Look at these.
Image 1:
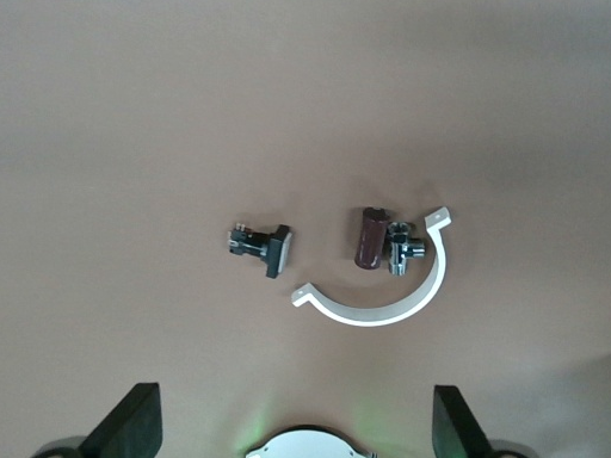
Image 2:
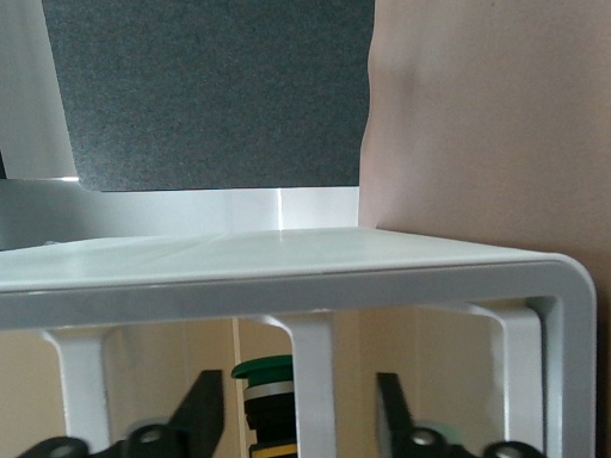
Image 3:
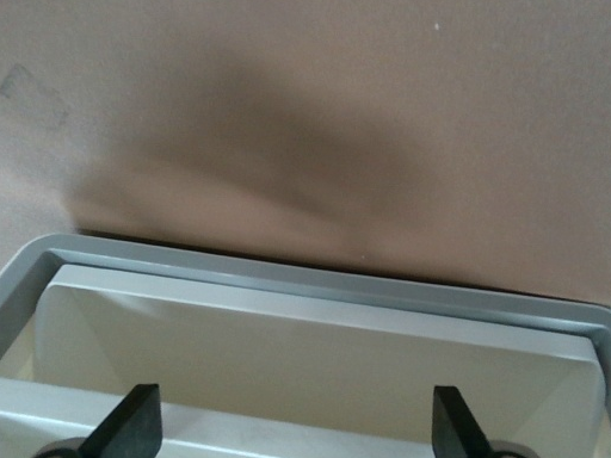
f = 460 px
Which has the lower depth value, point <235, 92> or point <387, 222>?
Point <235, 92>
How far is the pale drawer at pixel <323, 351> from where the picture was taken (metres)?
About 0.23 metres
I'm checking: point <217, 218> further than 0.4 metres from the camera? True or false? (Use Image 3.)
False
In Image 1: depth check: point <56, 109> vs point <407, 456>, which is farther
Point <407, 456>
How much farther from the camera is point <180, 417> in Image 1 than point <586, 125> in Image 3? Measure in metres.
0.51 metres
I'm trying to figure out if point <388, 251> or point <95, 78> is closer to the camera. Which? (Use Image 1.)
Point <95, 78>
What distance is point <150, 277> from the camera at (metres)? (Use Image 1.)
About 0.54 metres
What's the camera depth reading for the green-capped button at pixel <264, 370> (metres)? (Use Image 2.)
About 0.22 metres
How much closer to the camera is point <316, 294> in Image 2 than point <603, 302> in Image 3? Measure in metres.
0.08 metres
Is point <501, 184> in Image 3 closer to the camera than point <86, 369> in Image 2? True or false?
False
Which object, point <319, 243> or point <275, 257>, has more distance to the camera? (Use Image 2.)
Point <319, 243>
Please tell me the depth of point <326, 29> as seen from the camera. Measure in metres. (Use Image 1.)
About 0.40 metres
